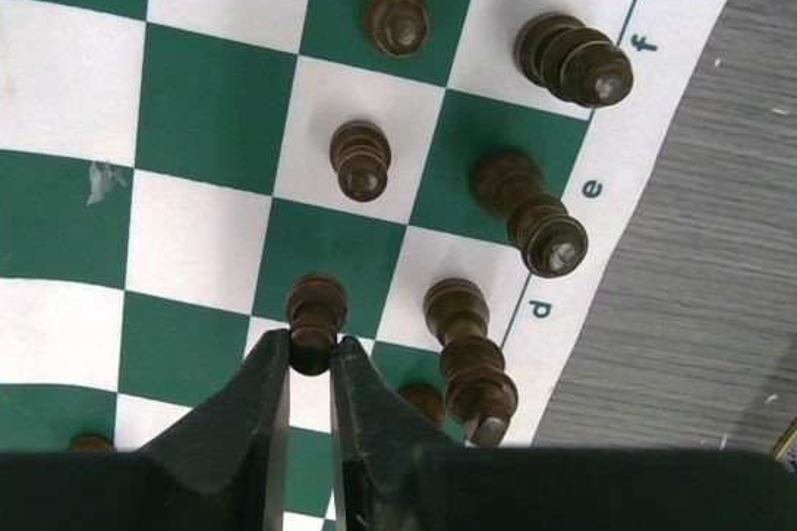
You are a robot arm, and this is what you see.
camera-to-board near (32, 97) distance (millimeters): 158
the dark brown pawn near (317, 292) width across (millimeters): 12
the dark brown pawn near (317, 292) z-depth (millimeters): 153
